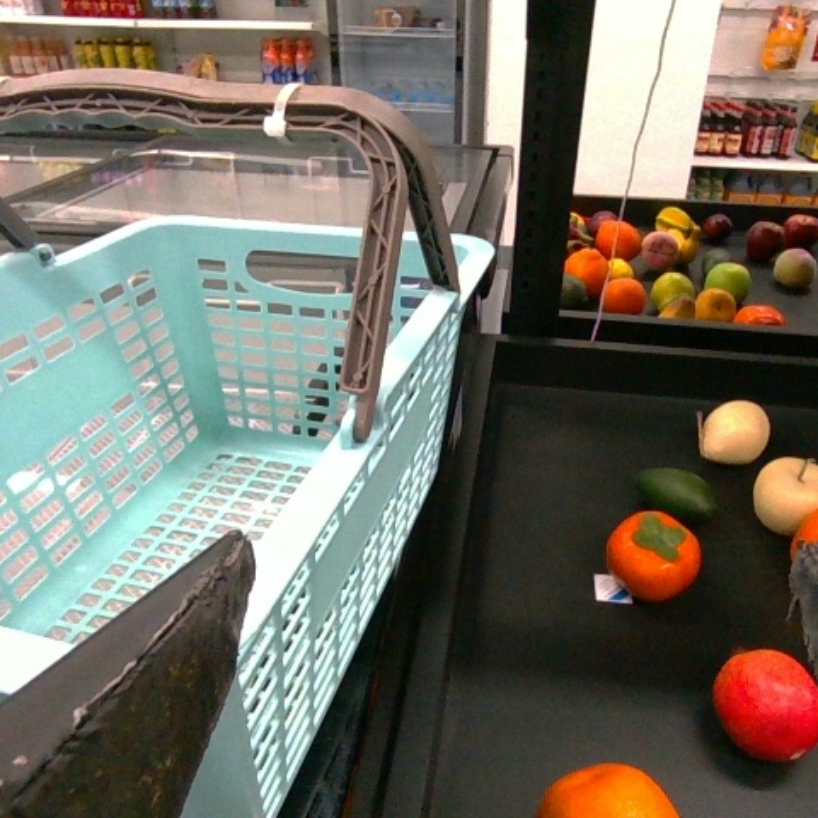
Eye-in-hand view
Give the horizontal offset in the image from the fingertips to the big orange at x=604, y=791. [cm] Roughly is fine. Right by 8 centimetres
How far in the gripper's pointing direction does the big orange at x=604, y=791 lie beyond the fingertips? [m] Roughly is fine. Roughly 0.16 metres
